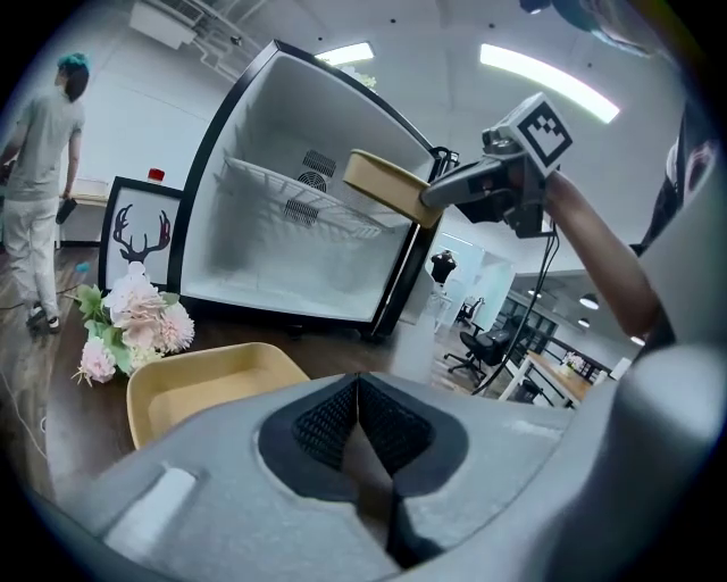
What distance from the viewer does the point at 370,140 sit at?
326 millimetres

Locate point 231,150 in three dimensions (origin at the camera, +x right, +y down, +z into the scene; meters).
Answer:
(-0.206, -0.220, 0.190)

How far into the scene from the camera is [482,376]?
1.973 meters

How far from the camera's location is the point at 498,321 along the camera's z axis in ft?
12.597

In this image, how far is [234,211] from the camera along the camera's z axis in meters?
0.335

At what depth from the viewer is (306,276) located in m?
0.492

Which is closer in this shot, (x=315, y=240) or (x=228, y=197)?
(x=228, y=197)

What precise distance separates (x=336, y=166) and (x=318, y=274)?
0.320m

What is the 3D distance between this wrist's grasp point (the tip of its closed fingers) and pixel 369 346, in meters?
0.293

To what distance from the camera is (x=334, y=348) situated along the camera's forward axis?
0.330 meters

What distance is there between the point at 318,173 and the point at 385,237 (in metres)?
0.255

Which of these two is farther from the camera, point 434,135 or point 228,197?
point 434,135

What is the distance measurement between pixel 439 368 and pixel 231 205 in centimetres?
242.3

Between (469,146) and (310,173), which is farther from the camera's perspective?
(469,146)

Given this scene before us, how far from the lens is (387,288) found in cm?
39.1

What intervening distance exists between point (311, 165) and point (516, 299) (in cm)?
528.2

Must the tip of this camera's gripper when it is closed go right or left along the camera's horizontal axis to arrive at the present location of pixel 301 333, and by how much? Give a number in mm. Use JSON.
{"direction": "left", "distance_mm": 124}

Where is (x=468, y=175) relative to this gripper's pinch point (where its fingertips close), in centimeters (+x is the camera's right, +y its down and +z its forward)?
(11.0, -17.7, 4.0)

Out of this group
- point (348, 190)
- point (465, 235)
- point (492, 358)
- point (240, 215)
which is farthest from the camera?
point (465, 235)

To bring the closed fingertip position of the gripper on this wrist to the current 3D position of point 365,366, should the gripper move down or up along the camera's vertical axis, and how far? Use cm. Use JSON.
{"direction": "down", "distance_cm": 9.4}

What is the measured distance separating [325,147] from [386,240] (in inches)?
12.06

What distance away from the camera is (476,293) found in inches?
167.65

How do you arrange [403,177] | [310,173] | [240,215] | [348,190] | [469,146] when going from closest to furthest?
[403,177] < [240,215] < [310,173] < [348,190] < [469,146]

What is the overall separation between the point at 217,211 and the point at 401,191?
315 millimetres

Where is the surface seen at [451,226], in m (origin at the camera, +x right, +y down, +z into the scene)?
(2.334, -1.584, 3.980)

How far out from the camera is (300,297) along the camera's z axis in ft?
1.193

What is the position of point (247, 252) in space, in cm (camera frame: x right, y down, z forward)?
(-28.9, -9.0, 38.8)
